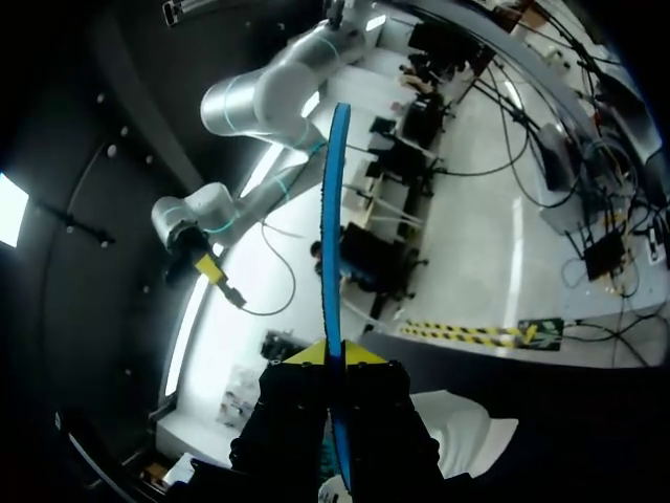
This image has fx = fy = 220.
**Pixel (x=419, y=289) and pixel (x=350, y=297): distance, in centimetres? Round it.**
About 102 centimetres.

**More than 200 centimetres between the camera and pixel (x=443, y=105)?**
Yes.

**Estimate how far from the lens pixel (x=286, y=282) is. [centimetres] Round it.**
About 303 centimetres.

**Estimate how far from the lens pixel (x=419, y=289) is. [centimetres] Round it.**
About 217 centimetres.

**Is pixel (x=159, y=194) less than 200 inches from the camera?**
Yes.

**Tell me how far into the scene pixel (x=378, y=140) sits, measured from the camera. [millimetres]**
About 2367 millimetres.

